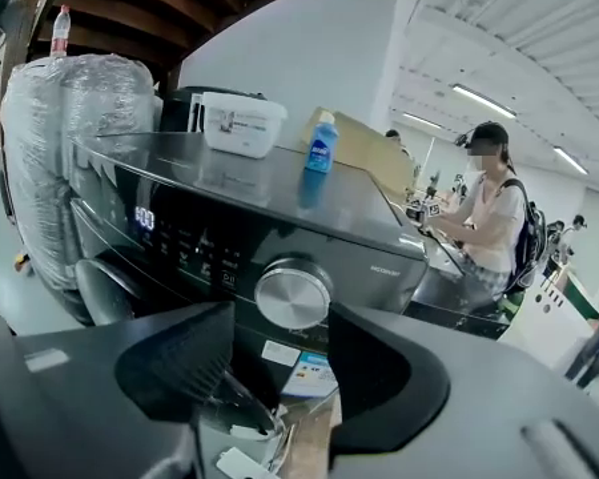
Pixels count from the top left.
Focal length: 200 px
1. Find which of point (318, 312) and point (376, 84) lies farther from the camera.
point (376, 84)
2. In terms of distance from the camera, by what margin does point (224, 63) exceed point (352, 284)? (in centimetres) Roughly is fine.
approximately 101 cm
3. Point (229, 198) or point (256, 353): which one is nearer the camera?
point (229, 198)
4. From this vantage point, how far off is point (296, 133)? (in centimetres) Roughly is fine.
approximately 141 cm
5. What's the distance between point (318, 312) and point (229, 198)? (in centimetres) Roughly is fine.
approximately 12 cm
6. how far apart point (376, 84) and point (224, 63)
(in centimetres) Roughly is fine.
approximately 122 cm
